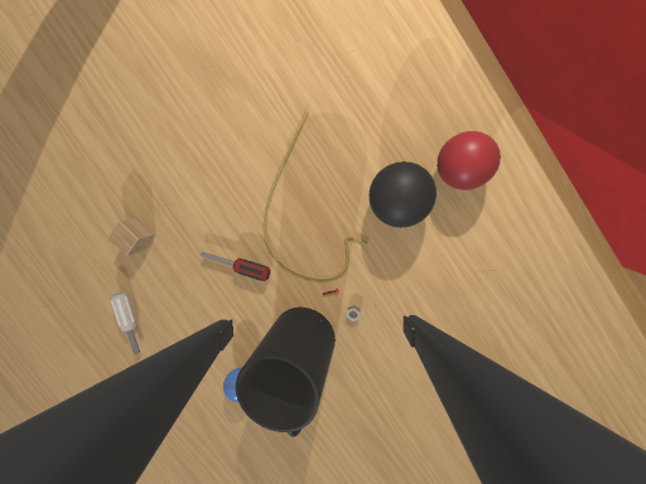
Which is closer to the camera if you compare the ball at pixel (x=403, y=194) and the cube at pixel (x=131, y=236)?
Answer: ball
Camera-to-screwdriver at pixel (x=244, y=266) range, in cm? Just the number.
Answer: 36.9
Which sits in front relative to the camera, the nut at pixel (x=353, y=316) or point (x=410, y=35)?
Answer: point (x=410, y=35)
Determine whether the mug at pixel (x=280, y=382) or point (x=589, y=46) is closer to the camera.
Answer: mug at pixel (x=280, y=382)
Along the viewing direction, how far away is point (x=564, y=296), in cm? Just the number.
Answer: 32.7
How far away from the viewer does point (x=592, y=261) sit, in cm? Just the number.
Answer: 31.5
Need depth of point (x=131, y=102) from the camera. [cm] Just the number.
Answer: 37.1
Point (x=225, y=213): more than 80 cm from the lens or not? True or false?
Answer: False.
